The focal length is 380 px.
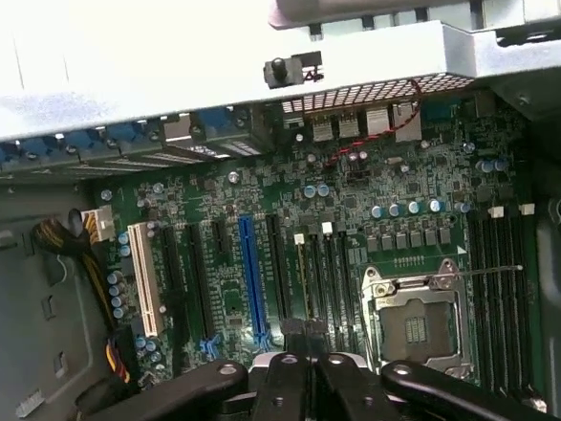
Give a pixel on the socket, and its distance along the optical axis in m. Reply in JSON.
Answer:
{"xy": [421, 319], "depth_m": 0.279}

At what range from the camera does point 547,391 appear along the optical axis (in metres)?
0.274

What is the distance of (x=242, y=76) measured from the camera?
128mm

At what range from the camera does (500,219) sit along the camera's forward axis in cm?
26.8

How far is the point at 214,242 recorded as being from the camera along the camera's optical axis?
0.934ft

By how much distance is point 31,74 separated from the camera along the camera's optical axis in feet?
0.971

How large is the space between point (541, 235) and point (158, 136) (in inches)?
10.60

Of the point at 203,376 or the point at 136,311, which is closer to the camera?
the point at 203,376

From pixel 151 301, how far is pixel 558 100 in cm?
28.3

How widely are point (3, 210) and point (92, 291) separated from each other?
9.7 cm

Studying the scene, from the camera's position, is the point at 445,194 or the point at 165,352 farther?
the point at 165,352

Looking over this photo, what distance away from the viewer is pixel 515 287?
0.897ft

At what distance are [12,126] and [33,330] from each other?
0.146m

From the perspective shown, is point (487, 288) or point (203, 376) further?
point (487, 288)

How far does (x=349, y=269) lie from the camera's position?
0.914 feet

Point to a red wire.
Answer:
(372, 138)

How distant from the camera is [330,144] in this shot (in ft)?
0.909

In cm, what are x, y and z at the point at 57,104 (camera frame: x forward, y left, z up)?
(13.5, 8.0, 3.8)

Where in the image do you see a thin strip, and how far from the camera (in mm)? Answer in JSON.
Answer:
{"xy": [302, 271], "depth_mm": 279}

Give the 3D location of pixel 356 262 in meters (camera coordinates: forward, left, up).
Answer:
(0.282, -0.057, -0.039)
